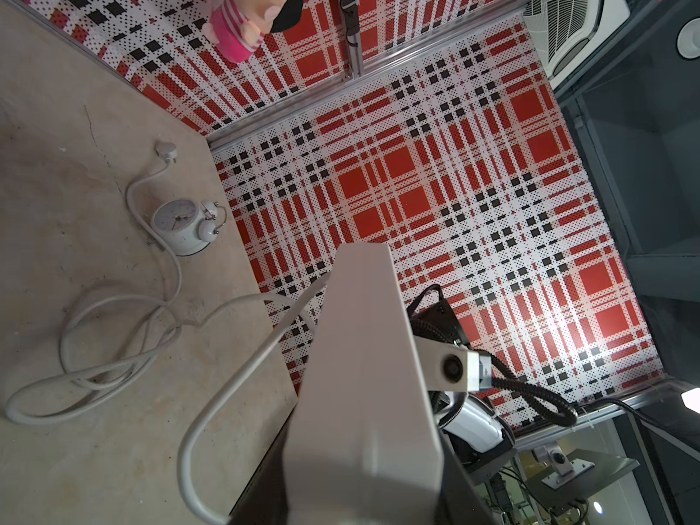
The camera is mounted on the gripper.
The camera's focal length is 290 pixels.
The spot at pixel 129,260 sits 431mm from the camera.
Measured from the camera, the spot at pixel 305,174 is 861mm away.
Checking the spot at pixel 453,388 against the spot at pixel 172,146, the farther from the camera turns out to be the spot at pixel 172,146.
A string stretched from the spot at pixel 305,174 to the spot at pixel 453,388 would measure 732mm.
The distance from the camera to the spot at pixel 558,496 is 653mm.
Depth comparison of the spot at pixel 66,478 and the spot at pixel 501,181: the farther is the spot at pixel 501,181.
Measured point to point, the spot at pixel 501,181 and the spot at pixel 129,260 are 844mm apart.
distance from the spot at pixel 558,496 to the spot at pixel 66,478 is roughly 878mm
